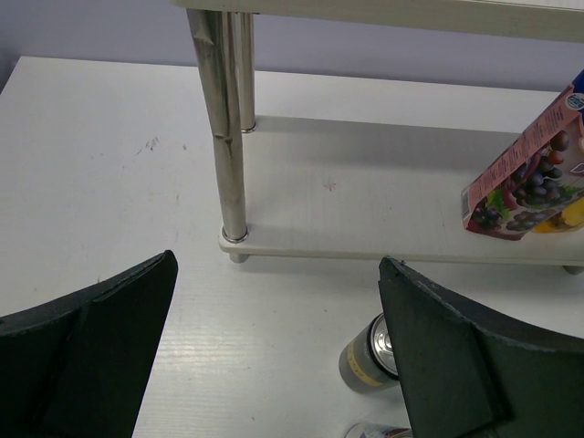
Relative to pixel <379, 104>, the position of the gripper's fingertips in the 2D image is lower.
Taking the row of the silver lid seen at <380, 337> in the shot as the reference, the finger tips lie above it.
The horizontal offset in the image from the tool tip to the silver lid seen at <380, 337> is 3.0 inches to the right.
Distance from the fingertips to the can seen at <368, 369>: 7.8 inches.
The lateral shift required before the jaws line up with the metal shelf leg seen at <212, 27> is 1.4 inches to the left.
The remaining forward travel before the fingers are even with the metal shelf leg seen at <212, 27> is 4.2 inches.
